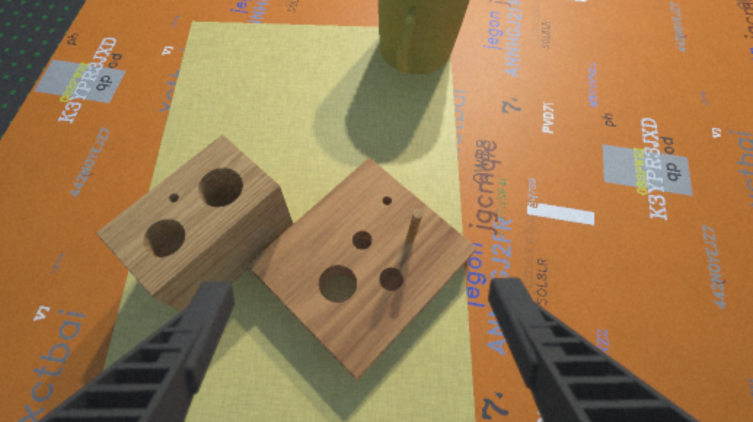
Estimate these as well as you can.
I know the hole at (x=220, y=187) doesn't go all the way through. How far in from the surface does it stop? 1.6 inches
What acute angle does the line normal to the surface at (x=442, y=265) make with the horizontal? 90 degrees
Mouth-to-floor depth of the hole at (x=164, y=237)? 1.0 inches
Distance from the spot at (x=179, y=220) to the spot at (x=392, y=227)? 5.9 inches
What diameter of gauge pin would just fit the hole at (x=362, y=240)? 0.6 inches
